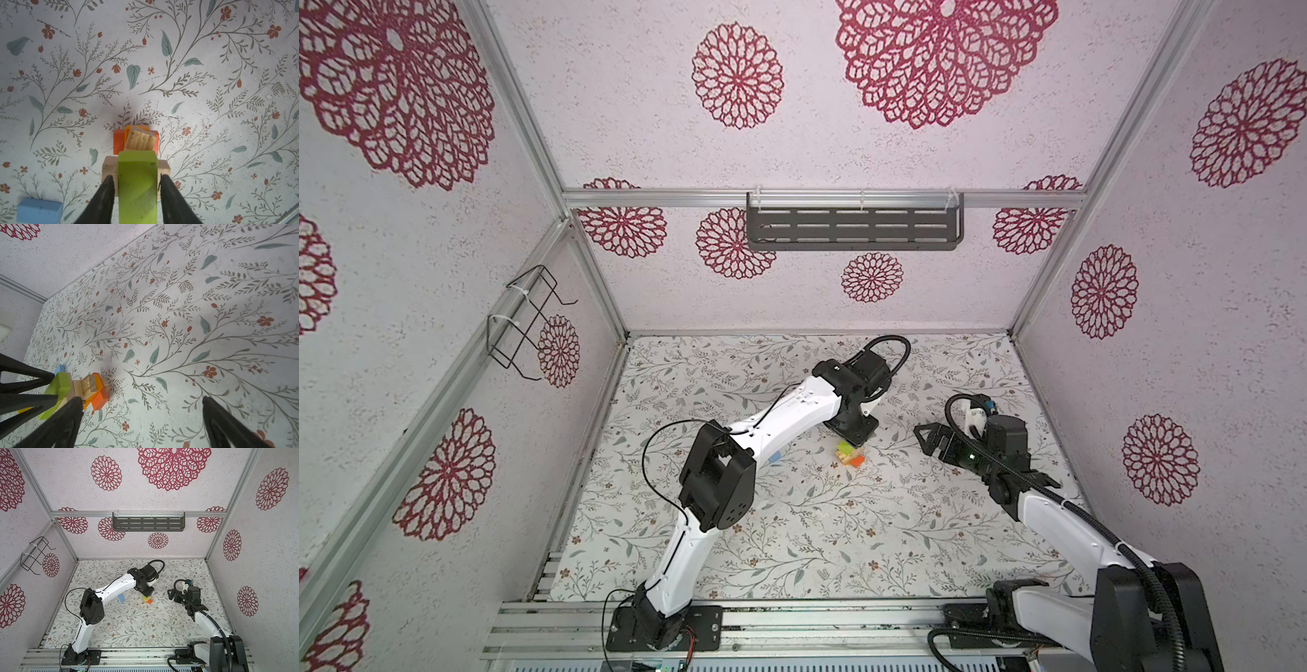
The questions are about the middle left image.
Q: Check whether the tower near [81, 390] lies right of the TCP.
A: nope
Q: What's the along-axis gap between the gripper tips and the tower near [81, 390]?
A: 8.9 cm
